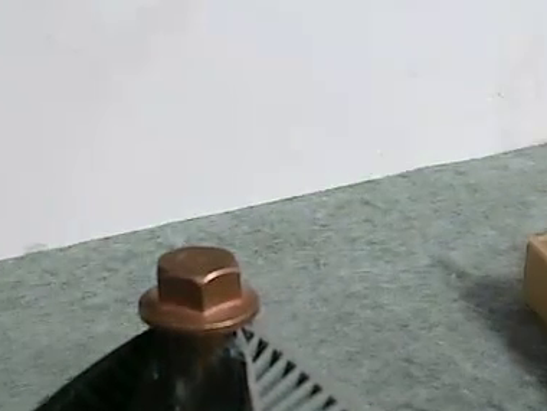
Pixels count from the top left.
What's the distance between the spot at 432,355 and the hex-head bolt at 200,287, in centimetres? Roughly 25.9cm.
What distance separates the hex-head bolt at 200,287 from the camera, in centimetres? Roughly 10.7cm.
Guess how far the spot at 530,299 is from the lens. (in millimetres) Roughly 374mm.
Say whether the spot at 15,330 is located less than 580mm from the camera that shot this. Yes.
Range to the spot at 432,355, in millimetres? Roughly 340mm.
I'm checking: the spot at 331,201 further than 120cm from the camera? No.
